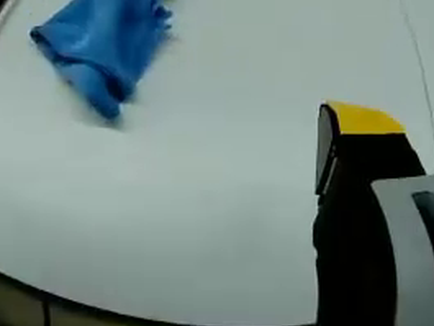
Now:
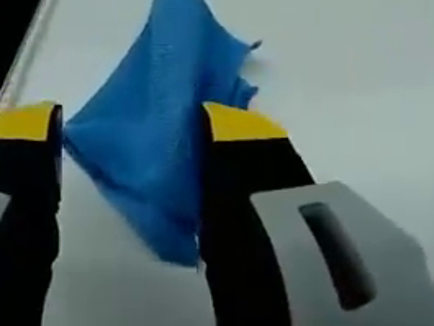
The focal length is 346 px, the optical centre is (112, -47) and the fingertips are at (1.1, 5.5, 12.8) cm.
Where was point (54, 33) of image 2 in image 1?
out of view
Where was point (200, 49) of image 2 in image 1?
out of view
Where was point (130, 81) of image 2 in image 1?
[83, 0]
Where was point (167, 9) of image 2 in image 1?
out of view
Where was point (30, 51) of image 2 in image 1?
out of view
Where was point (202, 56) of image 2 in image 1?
out of view
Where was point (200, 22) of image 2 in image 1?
out of view
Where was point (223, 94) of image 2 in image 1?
[140, 6]
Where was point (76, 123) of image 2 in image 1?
[45, 24]
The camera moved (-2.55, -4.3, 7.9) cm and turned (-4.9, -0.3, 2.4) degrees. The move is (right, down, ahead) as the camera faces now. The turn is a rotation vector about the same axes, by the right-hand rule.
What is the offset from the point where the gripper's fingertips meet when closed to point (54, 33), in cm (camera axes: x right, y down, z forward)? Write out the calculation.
Same point in image 1: out of view, so can't triangulate
Depth ≈ 19.1 cm
Right of the camera ≈ -3.3 cm
Down from the camera ≈ 4.6 cm
From the fingertips = (right, down, depth) − fingertips = (-3.3, 4.6, 19.1) − (1.1, 5.5, 12.8) = (-4.4, -0.9, 6.3) cm
Would closing now pinch that exact spot? no
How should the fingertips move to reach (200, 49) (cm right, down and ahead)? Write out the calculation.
Same point in image 1: out of view, so can't triangulate
Depth ≈ 14.1 cm
Right of the camera ≈ 3.8 cm
Down from the camera ≈ 4.1 cm
From the fingertips = (right, down, depth) − fingertips = (3.8, 4.1, 14.1) − (1.1, 5.5, 12.8) = (2.7, -1.4, 1.3) cm
Would closing now pinch that exact spot? maybe
